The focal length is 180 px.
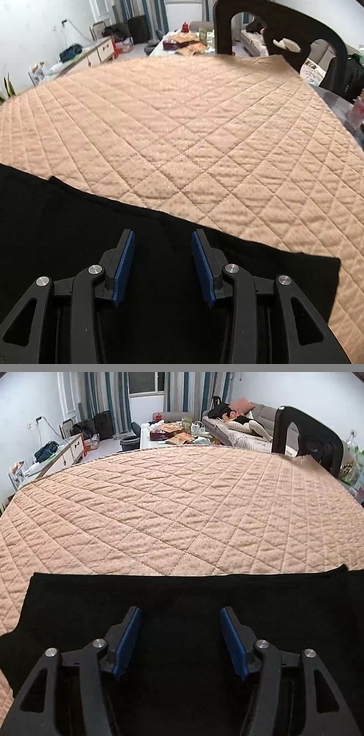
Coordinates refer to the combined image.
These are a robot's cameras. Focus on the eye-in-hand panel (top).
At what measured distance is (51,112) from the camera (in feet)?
0.81

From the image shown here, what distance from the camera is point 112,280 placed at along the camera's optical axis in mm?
68

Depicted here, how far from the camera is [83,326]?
40mm

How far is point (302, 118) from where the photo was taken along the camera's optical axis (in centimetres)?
20.8

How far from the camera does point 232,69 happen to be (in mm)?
288

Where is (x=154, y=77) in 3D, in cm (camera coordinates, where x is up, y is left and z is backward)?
(18.1, 4.4, -27.3)

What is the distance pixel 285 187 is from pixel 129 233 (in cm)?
14.3

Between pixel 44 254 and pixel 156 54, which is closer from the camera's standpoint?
pixel 44 254

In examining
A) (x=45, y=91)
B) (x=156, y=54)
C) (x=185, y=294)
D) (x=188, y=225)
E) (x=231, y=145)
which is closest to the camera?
(x=185, y=294)

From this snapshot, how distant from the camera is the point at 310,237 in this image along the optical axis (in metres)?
0.12

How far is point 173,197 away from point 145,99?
0.16 m

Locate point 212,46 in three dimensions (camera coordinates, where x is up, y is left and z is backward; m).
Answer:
(1.077, -0.279, -1.141)

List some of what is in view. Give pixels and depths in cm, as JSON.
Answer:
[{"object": "pants", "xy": [52, 221], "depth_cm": 13.4}]

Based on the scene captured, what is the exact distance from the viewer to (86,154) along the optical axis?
182 millimetres

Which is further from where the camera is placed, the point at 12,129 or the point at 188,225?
the point at 12,129

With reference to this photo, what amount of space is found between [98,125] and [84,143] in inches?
1.26

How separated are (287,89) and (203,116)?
0.630 ft

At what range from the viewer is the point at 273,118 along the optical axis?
208mm
